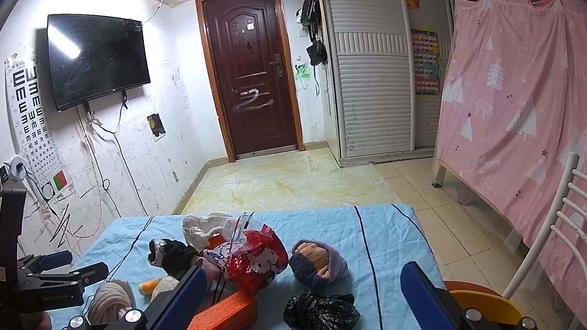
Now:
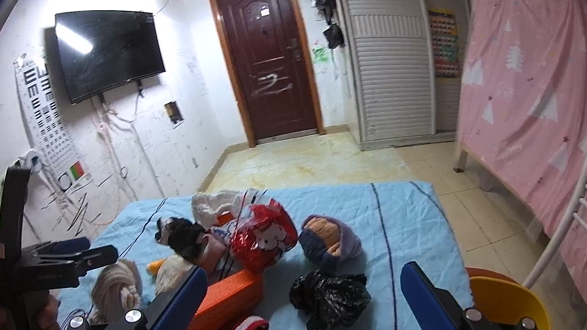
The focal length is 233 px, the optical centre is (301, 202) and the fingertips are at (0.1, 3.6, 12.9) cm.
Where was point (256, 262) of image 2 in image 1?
[251, 285]
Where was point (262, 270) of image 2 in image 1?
[256, 292]
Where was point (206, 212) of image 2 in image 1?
[197, 234]
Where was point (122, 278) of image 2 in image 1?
[118, 299]
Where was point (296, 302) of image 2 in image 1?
[290, 321]
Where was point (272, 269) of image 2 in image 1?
[265, 291]
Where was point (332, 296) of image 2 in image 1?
[325, 316]
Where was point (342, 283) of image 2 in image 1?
[333, 303]
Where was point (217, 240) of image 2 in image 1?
[211, 263]
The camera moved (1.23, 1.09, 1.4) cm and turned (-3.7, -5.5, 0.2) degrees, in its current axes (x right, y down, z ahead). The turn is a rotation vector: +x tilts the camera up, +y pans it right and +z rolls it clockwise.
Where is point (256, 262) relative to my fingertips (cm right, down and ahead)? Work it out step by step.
In image 1: (251, 285)
Lens distortion: too large to triangulate
Depth ≈ 19.1 cm
Right of the camera ≈ -3.8 cm
Down from the camera ≈ 5.2 cm
Offset = (right, down, depth) − fingertips = (-3.8, 5.2, 19.1) − (0.1, 3.6, 12.9) = (-3.9, 1.6, 6.2) cm
Would closing now pinch that exact spot? no
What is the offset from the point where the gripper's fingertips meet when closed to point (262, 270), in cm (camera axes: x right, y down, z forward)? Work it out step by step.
In image 1: (256, 292)
Lens distortion: too large to triangulate
Depth ≈ 19.5 cm
Right of the camera ≈ -3.4 cm
Down from the camera ≈ 5.9 cm
Offset = (right, down, depth) − fingertips = (-3.4, 5.9, 19.5) − (0.1, 3.6, 12.9) = (-3.5, 2.3, 6.6) cm
Would closing now pinch that exact spot? no
